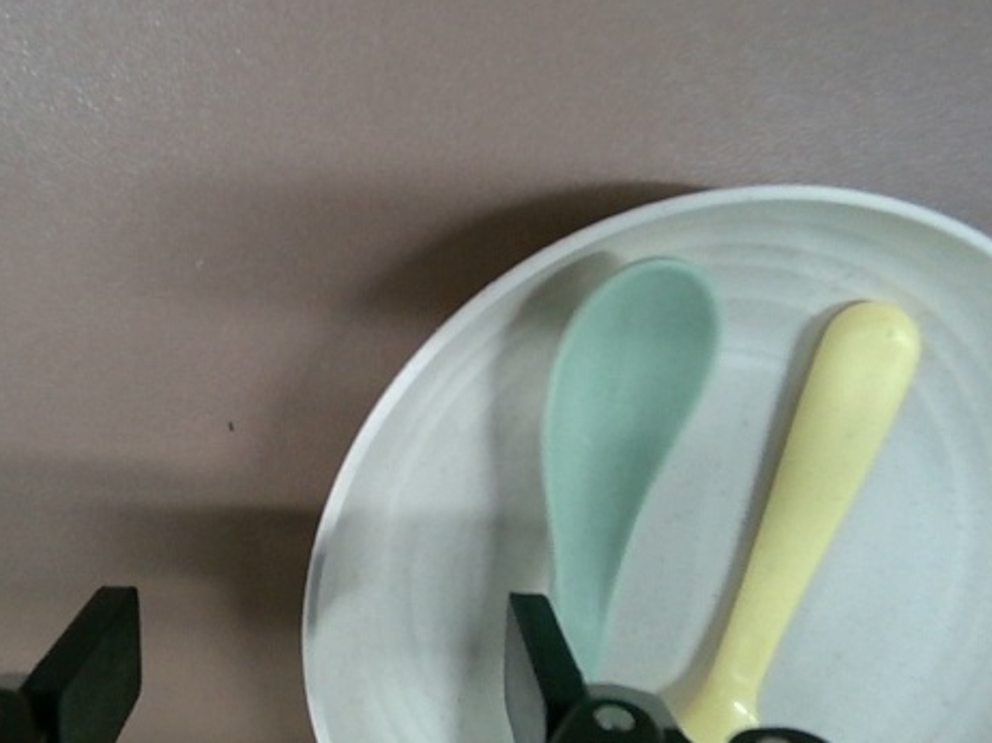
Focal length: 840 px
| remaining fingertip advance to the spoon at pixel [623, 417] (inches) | 1.3 |
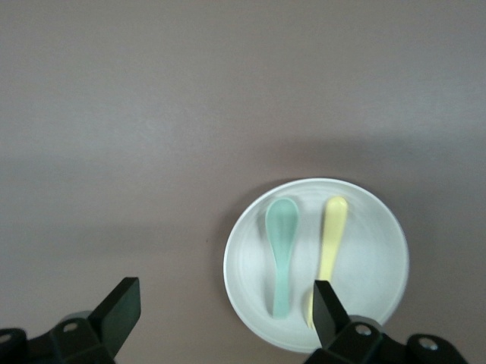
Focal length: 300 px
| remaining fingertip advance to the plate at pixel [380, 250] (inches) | 6.5 |
